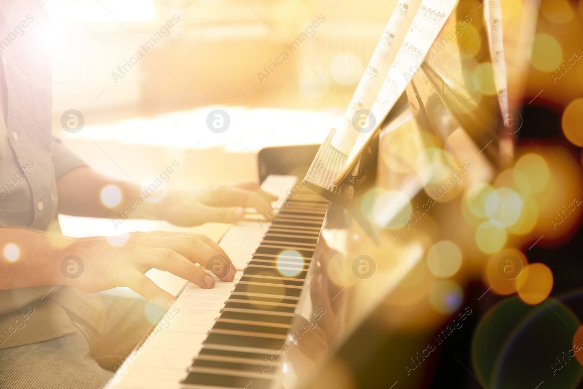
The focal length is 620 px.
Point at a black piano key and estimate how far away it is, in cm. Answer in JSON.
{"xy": [244, 341], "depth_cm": 67.4}
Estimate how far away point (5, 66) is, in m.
0.962
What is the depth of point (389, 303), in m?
0.595
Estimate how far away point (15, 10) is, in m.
1.000
